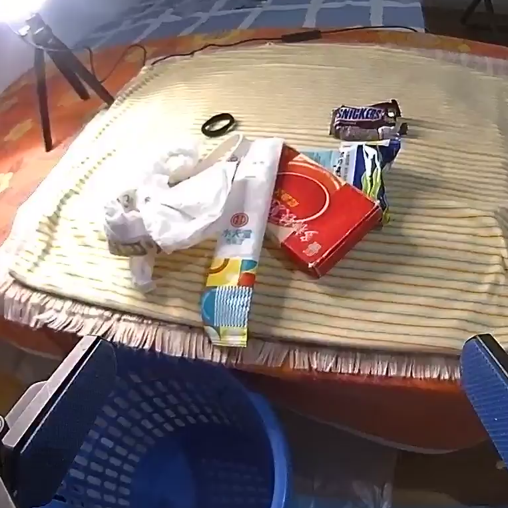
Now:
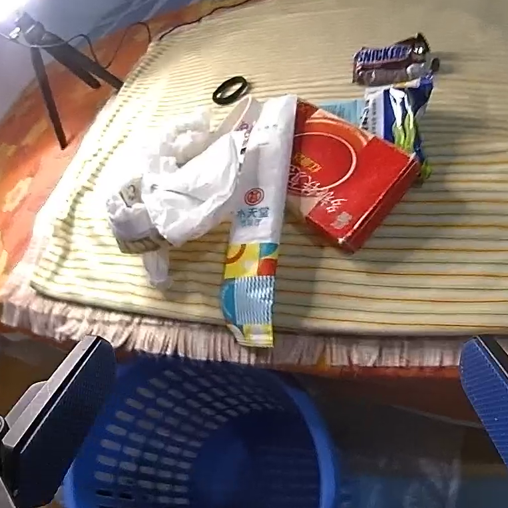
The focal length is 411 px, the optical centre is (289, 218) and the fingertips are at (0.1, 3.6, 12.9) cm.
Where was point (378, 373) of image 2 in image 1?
[334, 378]
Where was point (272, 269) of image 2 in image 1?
[251, 282]
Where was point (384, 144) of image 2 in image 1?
[354, 190]
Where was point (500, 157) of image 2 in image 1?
[450, 212]
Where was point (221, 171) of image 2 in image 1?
[213, 194]
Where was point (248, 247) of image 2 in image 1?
[230, 261]
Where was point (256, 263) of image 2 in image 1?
[237, 275]
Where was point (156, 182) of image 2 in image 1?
[150, 196]
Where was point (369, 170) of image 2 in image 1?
[339, 210]
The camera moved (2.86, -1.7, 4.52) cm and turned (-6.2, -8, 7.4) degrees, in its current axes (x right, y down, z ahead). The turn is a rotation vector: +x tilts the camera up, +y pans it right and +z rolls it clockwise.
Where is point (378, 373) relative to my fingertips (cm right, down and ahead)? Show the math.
In image 1: (334, 378)
Lens distortion: noticeable, but triangulation still works here
Without the rotation = (334, 378) rotated by (6.2, 8, -7.4) degrees = (408, 322)
Parallax in y = 322 − 373 = -51 px
Pixels from centre = 322 − 218 = 104 px
Depth = (focal length × move down − pixels from centre × move ahead) / parallax = (411 × (-1.7) − 104 × 4.52) / (-51) = (-698.7 − 470.08) / (-51) = -1168.78 / (-51) = 22.9 cm
Right of the camera ≈ 5.3 cm
Down from the camera ≈ 9.2 cm
Offset = (right, down, depth) − fingertips = (5.3, 9.2, 22.9) − (0.1, 3.6, 12.9) = (5.2, 5.6, 10.0) cm
Between the fingers? no
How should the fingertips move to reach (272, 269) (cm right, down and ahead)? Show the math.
In image 1: (251, 282)
Lens distortion: small
Without the rotation = (251, 282) rotated by (6.2, 8, -7.4) degrees = (314, 238)
Parallax in x = 314 − 272 = 42 px
Pixels from centre = 314 − 289 = 25 px
Depth = (focal length × move right − pixels from centre × move ahead) / parallax = (411 × 2.86 − 25 × 4.52) / 42 = (1175.46 − 113) / 42 = 1062.46 / 42 = 25.3 cm
Right of the camera = (x − centre x) × depth / focal length = (272 − 289) × 25.3 / 411 = -1.0 cm
Down from the camera = (y − centre y) × depth / focal length = (269 − 218) × 25.3 / 411 = 3.1 cm
Offset = (right, down, depth) − fingertips = (-1.0, 3.1, 25.3) − (0.1, 3.6, 12.9) = (-1.1, -0.5, 12.4) cm
Between the fingers? no
